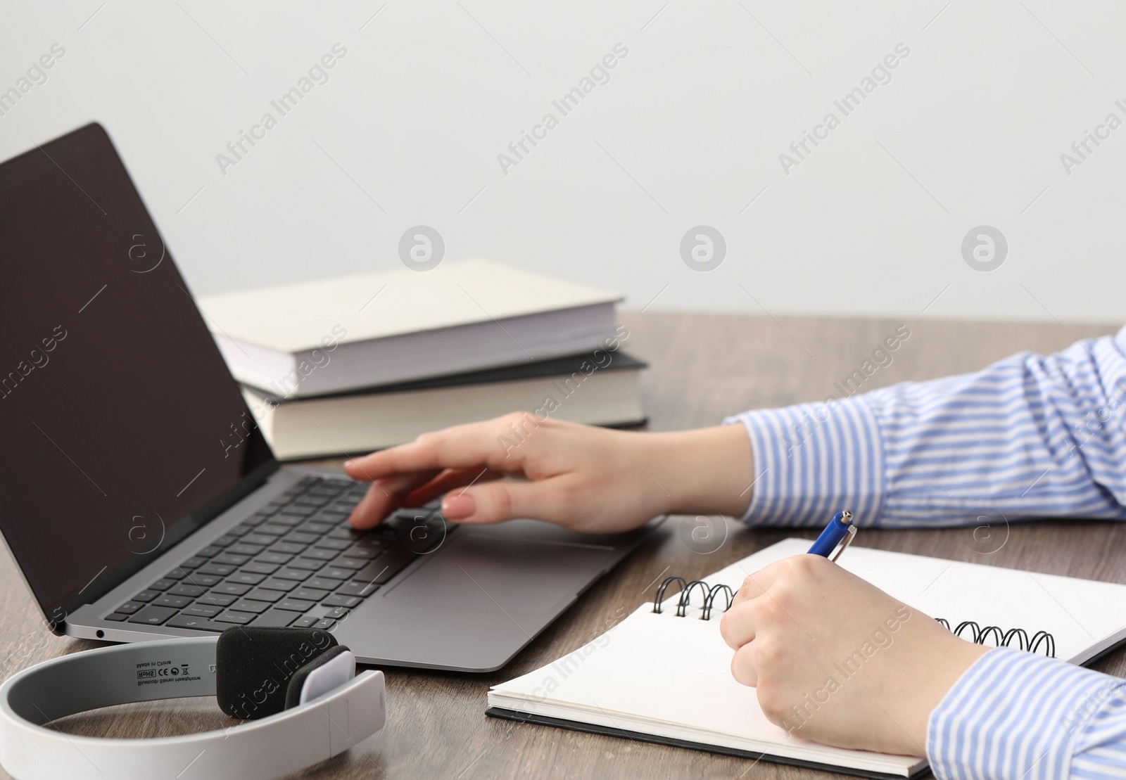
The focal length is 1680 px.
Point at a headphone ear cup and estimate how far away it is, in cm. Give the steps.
Pixel: (262, 667)
Opposite edges: (217, 698), (319, 628)
Size in pixels = √((319 - 217)² + (698 - 628)²) = 124 px
Actual size ≈ 4.3 cm
Depth = focal length · actual size / size in pixels = 1680 · 4.3 / 124 = 58.3 cm
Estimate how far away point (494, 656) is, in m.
0.625
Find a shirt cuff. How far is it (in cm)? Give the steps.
Pixel: (814, 463)
Opposite edges: (754, 467), (883, 457)
Size in pixels = √((883 - 754)² + (467 - 457)²) = 129 px
Actual size ≈ 6.0 cm
Depth = focal length · actual size / size in pixels = 1680 · 6.0 / 129 = 78.1 cm
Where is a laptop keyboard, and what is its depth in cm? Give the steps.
Pixel: (287, 564)
Opposite edges: (105, 618), (439, 517)
Size in pixels = √((439 - 105)² + (618 - 517)²) = 349 px
Actual size ≈ 14.7 cm
Depth = focal length · actual size / size in pixels = 1680 · 14.7 / 349 = 70.8 cm
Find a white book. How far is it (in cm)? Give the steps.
Pixel: (405, 324)
Opposite edges: (215, 337), (614, 307)
Size in pixels = √((614 - 215)² + (337 - 307)²) = 400 px
Actual size ≈ 20.9 cm
Depth = focal length · actual size / size in pixels = 1680 · 20.9 / 400 = 87.8 cm
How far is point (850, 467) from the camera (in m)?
0.786
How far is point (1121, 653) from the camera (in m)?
0.632
